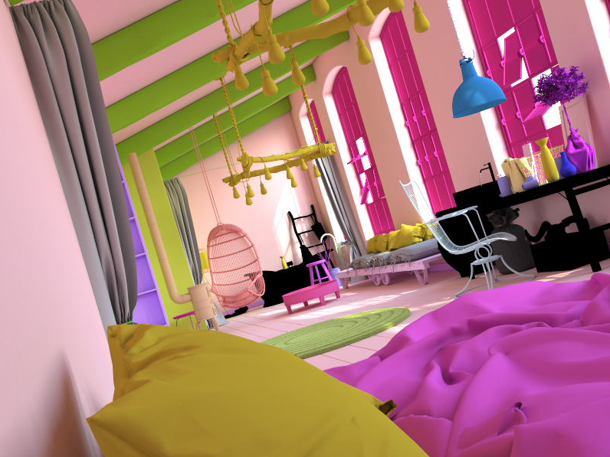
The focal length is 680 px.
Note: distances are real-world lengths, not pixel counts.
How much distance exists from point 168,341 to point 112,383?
1978mm

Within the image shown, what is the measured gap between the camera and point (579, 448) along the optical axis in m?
1.22

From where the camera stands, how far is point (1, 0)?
355 cm

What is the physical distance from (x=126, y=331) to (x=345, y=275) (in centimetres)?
1011

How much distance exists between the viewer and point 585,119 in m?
6.14

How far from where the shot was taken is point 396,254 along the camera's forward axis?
9.37 metres

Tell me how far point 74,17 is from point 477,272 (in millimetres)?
5483

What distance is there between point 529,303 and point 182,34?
4283 millimetres

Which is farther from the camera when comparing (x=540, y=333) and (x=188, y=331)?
(x=540, y=333)

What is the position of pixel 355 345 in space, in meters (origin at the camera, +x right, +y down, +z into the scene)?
(0.41, 0.95, 5.50)

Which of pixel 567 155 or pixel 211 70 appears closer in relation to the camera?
pixel 567 155

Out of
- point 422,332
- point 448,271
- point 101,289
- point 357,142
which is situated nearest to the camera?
point 422,332

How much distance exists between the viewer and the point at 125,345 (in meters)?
1.52

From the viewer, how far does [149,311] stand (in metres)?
8.64

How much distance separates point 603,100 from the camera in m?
6.01

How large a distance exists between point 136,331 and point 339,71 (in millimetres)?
10998

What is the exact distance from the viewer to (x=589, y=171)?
226 inches

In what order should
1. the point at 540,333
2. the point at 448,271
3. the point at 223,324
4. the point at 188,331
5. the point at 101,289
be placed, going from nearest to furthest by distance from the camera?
1. the point at 188,331
2. the point at 540,333
3. the point at 101,289
4. the point at 448,271
5. the point at 223,324

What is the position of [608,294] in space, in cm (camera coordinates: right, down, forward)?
(98, 21, 221)

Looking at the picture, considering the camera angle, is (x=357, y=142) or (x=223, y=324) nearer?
(x=223, y=324)

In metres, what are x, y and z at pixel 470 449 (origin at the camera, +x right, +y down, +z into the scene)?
(0.35, 0.47, 1.42)

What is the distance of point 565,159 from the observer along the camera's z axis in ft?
19.1

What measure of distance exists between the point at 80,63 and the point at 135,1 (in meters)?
1.71
